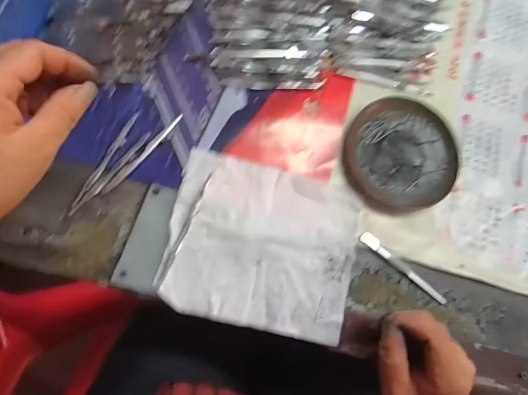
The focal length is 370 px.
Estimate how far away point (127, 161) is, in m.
0.35
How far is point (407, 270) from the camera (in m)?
0.36
